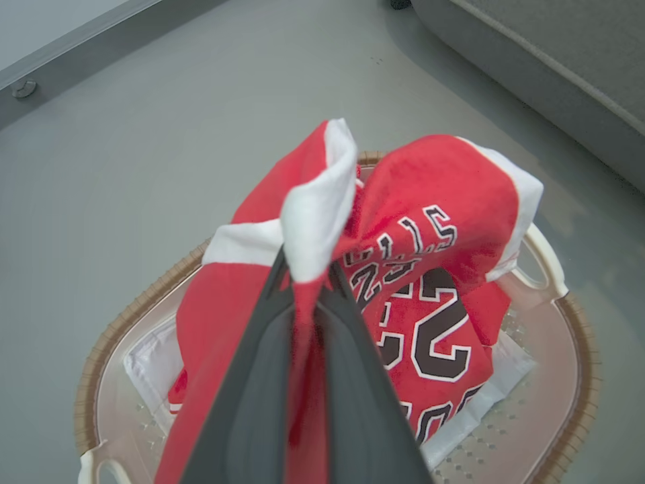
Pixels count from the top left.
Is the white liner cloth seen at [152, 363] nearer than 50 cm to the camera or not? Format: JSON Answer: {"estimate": true}
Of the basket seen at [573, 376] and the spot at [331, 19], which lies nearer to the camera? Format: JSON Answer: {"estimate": "basket seen at [573, 376]"}
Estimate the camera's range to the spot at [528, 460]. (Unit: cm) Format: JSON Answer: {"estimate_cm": 20}
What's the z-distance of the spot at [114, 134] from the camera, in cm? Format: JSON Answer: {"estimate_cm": 42}
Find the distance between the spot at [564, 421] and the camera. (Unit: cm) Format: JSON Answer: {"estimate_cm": 20}
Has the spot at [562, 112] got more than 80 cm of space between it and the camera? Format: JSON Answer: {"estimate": false}
